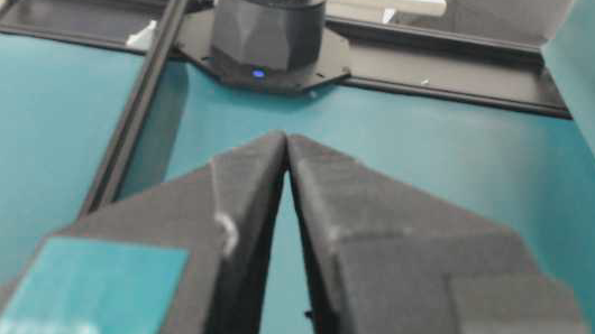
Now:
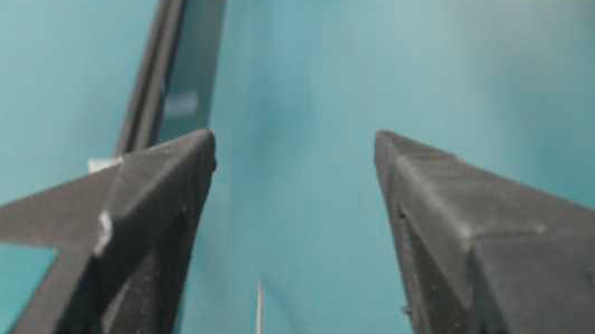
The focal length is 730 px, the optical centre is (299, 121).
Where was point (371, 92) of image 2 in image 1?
[296, 243]
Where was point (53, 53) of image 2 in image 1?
[7, 149]
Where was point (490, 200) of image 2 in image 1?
on the gripper
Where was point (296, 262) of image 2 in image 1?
out of view
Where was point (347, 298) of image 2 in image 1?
out of view
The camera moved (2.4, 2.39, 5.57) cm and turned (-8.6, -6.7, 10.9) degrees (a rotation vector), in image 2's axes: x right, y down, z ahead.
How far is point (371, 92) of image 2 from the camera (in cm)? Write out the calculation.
In image 1: (296, 243)
Lens distortion: small
With the camera's turn undone = (296, 243) rotated by (8.6, 6.7, -10.9) degrees = (394, 124)
Disparity in y = 124 - 92 = 32 px
Pixels from centre = 124 - 121 = 3 px
Depth = (focal length * move down - pixels from centre * move ahead) / disparity = (730 * 2.39 - 3 * 5.57) / 32 = (1744.7 - 16.71) / 32 = 1727.99 / 32 = 54.0 cm
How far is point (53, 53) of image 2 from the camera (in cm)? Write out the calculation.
In image 1: (7, 149)
Lens distortion: small
With the camera's turn undone = (7, 149) rotated by (8.6, 6.7, -10.9) degrees = (101, 86)
Disparity in x = 101 - 53 = 48 px
Pixels from centre = 101 - 299 = -198 px
Depth = (focal length * move right - pixels from centre * move ahead) / disparity = (730 * 2.4 - (-198) * 5.57) / 48 = (1752 - (-1102.86)) / 48 = 2854.86 / 48 = 59.5 cm
